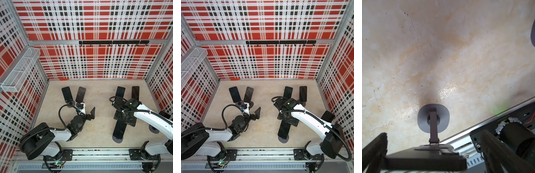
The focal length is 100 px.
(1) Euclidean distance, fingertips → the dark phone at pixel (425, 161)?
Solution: 0.9 in
